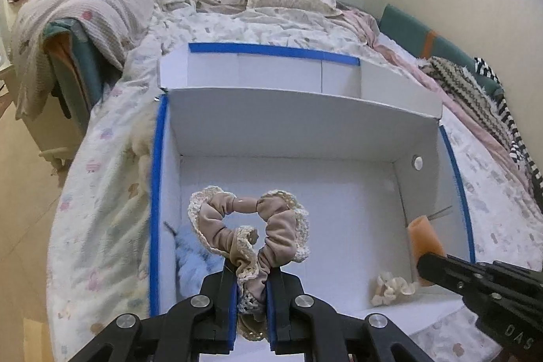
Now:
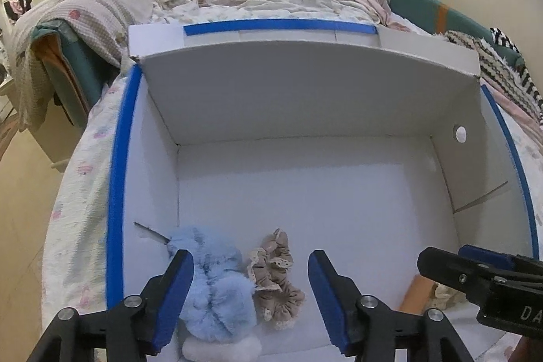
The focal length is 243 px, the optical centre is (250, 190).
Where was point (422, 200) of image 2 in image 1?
[378, 215]
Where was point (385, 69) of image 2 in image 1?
[356, 113]
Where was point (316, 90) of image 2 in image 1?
[299, 125]
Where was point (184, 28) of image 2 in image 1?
[190, 45]
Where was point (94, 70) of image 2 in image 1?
[98, 70]
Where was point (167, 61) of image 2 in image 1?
[190, 96]
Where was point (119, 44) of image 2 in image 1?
[124, 47]
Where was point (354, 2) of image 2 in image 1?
[345, 23]
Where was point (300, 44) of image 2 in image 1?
[292, 94]
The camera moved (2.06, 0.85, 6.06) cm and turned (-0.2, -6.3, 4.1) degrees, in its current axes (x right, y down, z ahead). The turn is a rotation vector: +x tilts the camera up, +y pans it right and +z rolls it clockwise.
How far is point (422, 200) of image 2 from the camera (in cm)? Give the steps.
Match in image 1: (378, 215)
Lens distortion: too large to triangulate
Depth by eye ≈ 23.0 cm
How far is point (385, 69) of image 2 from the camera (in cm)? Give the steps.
Match in image 1: (356, 113)
Lens distortion: too large to triangulate
Depth by eye ≈ 16.2 cm
